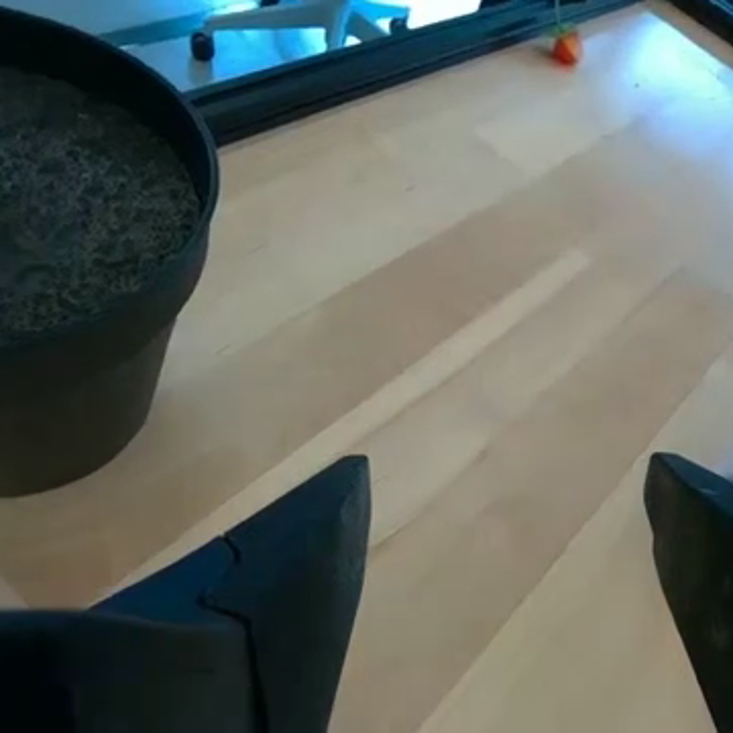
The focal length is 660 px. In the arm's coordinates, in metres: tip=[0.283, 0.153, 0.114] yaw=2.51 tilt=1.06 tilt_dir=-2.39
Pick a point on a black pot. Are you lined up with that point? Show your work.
Black pot: pixel (1, 420)
Spot straight below the gripper: (346, 682)
Offset right in the picture ≈ -0.099 m
Offset up in the picture ≈ 0.033 m
Picture right, in the arm's axes = (cos(yaw), sin(yaw)) = (cos(2.51), sin(2.51)) = (-0.807, 0.590)
Picture up, in the arm's axes = (-sin(yaw), cos(yaw)) = (-0.590, -0.807)
Move = offset right × picture right + offset up × picture up = -0.099 × (-0.807, 0.590) + 0.033 × (-0.590, -0.807) = (0.060, -0.085) m
Goal = tip + move = (0.283, 0.153) + (0.060, -0.085) = (0.343, 0.068) m
Length of the move = √(0.060² + (-0.085)²) = 0.104 m
Lined up (within 0.02 m)? 0.104 ≥ 0.02, so no
